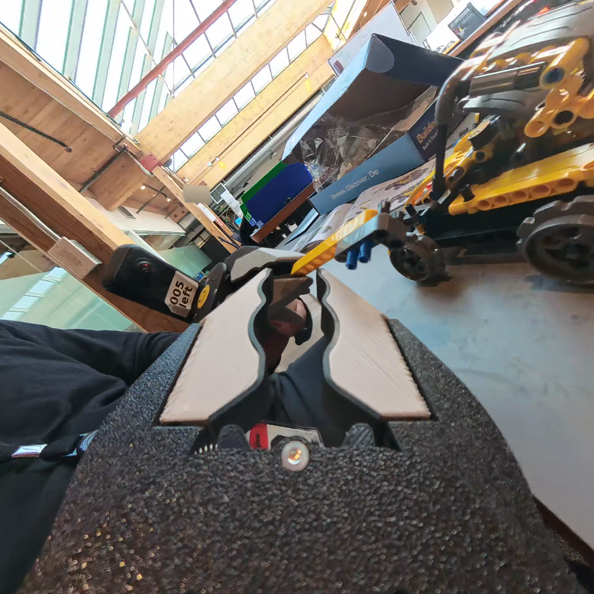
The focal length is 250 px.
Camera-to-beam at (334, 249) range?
Roughly 125 mm
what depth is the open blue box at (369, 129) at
Roughly 521 mm
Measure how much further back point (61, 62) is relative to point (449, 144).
Roughly 3312 mm
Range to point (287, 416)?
Roughly 293 mm
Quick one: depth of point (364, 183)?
Roughly 501 mm
